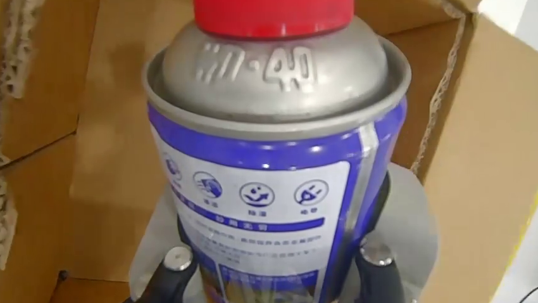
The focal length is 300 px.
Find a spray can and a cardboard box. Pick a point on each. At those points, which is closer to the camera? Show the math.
Spray can: at (278, 100), depth ~ 5.6 cm
Cardboard box: at (13, 137), depth ~ 13.2 cm
Depths: 5.6 < 13.2
Answer: spray can
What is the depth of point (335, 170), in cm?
6.3
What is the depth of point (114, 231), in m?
0.291
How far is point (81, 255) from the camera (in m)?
0.285
